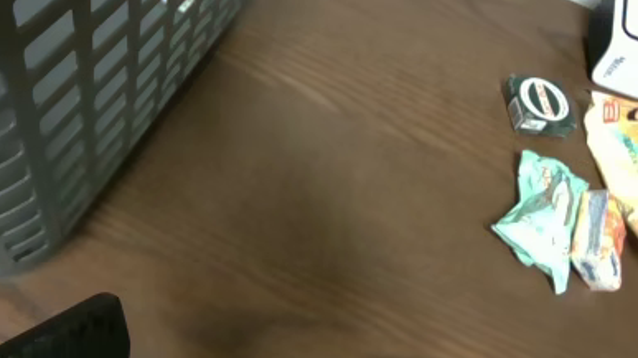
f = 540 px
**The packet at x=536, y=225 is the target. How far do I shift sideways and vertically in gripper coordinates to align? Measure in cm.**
12.9 cm to the right and 18.9 cm down

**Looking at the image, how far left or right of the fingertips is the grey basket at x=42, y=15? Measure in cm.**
11.3 cm to the left

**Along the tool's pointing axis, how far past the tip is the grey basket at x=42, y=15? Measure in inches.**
approx. 4.2 in

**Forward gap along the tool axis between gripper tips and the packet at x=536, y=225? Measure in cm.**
approx. 29.7 cm

